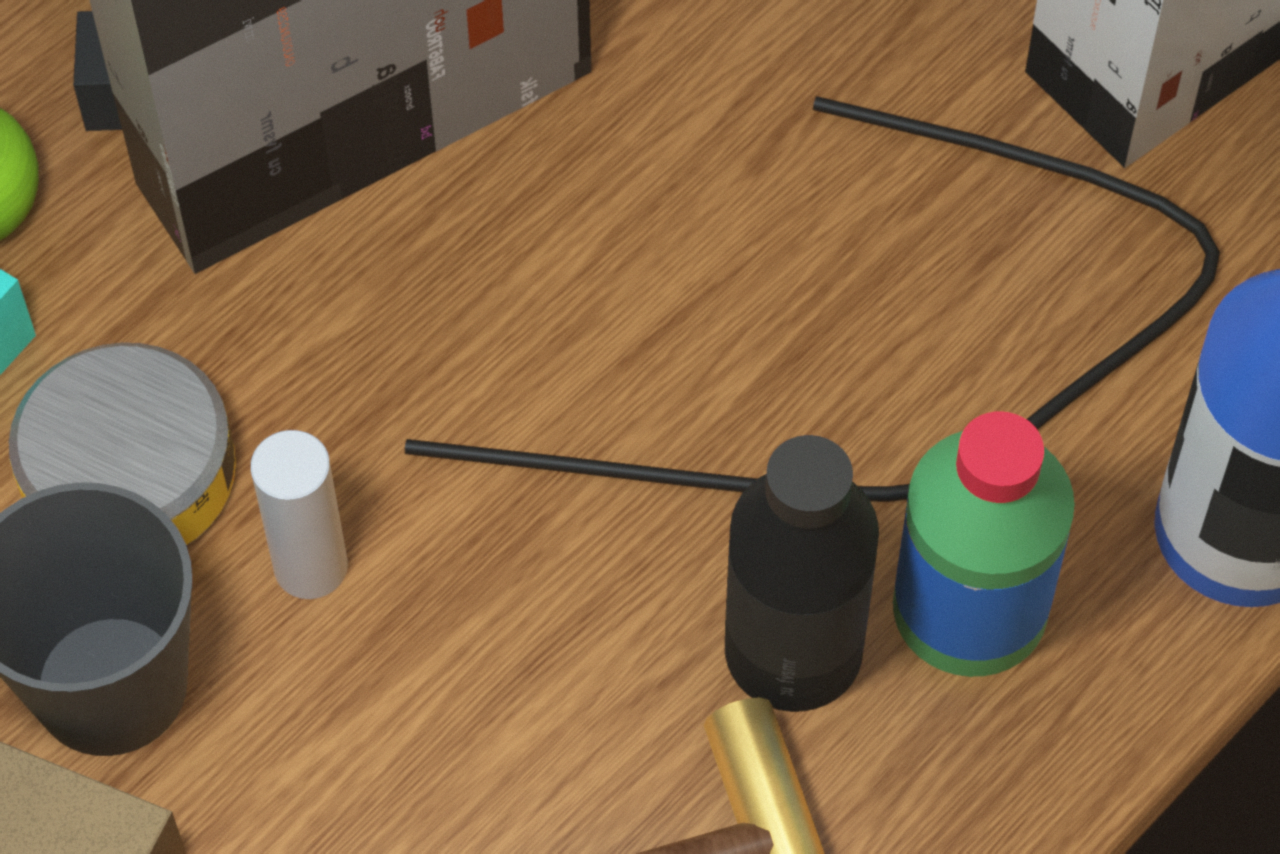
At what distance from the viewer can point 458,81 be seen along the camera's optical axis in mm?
1326

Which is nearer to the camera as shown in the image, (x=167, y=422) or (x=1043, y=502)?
(x=1043, y=502)

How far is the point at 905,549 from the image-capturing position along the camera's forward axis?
3.938ft

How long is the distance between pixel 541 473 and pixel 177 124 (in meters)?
0.20

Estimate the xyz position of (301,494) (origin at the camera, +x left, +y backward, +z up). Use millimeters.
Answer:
(124, -1185, -25)

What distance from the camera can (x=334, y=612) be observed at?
125.5 cm

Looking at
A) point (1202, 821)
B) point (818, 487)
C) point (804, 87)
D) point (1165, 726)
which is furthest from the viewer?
point (1202, 821)

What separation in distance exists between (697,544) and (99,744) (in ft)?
0.80

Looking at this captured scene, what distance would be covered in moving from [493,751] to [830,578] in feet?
0.54

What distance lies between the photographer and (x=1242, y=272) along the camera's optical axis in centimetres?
132.9

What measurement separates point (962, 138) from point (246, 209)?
29.9 cm

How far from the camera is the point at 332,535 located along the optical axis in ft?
4.02

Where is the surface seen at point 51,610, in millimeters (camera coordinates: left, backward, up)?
(223, -1230, -70)

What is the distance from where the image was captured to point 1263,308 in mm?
1129

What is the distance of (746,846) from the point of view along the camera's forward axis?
1.18 metres

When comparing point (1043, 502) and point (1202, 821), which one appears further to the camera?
point (1202, 821)

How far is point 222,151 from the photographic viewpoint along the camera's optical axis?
1271 millimetres

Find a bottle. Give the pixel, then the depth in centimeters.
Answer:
(982, 547), 116.0 centimeters
